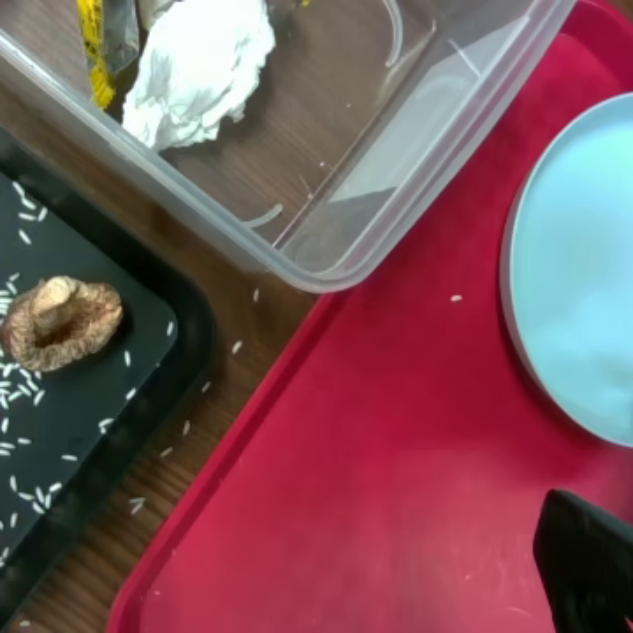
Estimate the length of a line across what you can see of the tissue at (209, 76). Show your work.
Actual span ≈ 4.7 cm
Edges: (143, 52), (254, 92)
Apparent span = √((254 - 143)² + (92 - 52)²) = 118 px
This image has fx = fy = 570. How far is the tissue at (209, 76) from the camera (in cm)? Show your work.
Depth = focal length · actual span / apparent span = 570 · 4.7 / 118 = 22.7 cm
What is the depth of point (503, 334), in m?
0.294
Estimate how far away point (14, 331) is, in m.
0.207
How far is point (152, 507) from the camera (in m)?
0.254
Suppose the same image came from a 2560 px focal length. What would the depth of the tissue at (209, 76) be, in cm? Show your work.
Depth = focal length · actual span / apparent span = 2560 · 4.7 / 118 = 102.0 cm
